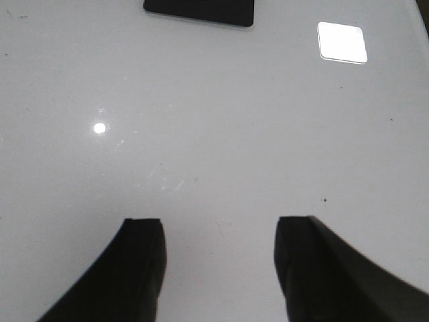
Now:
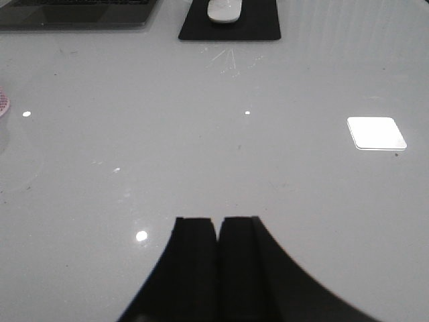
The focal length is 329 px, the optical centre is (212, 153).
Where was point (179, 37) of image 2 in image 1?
[145, 7]
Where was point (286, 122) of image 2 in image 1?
[242, 151]
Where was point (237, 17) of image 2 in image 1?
out of view
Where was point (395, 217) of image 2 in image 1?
hidden
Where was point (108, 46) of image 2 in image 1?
[64, 12]
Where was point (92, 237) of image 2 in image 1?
[63, 276]
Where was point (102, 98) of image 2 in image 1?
[61, 99]
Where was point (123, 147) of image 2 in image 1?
[86, 172]
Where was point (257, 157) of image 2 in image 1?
[210, 193]
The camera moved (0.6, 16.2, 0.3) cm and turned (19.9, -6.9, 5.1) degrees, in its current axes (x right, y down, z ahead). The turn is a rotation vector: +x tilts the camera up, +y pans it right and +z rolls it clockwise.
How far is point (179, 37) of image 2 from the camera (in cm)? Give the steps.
Match in image 1: (145, 7)
Lens distortion: small
With the camera's turn undone = (145, 7) rotated by (-19.9, 6.9, -5.1) degrees = (183, 135)
Disparity in y = 135 - 37 = 98 px
Pixels from centre = 135 - 153 = -18 px
Depth = (focal length * move down - pixels from centre * move ahead) / disparity = (329 * 16.2 - (-18) * 0.3) / 98 = (5329.8 - (-5.4)) / 98 = 5335.2 / 98 = 54.4 cm
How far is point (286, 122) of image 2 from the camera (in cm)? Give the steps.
Match in image 1: (242, 151)
Lens distortion: small
With the camera's turn undone = (242, 151) rotated by (-19.9, 6.9, -5.1) degrees = (291, 266)
Disparity in y = 266 - 122 = 144 px
Pixels from centre = 266 - 153 = 113 px
Depth = (focal length * move down - pixels from centre * move ahead) / disparity = (329 * 16.2 - 113 * 0.3) / 144 = (5329.8 - 33.9) / 144 = 5295.9 / 144 = 36.8 cm
